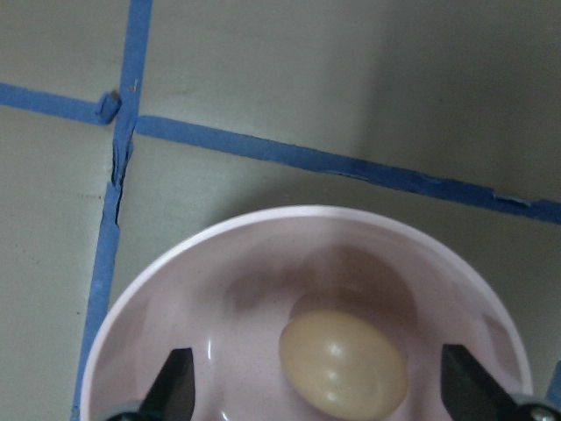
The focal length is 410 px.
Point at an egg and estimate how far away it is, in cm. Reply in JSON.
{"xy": [343, 363], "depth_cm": 16.9}
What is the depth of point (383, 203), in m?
0.193
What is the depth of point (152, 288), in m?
0.138
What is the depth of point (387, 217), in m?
0.194
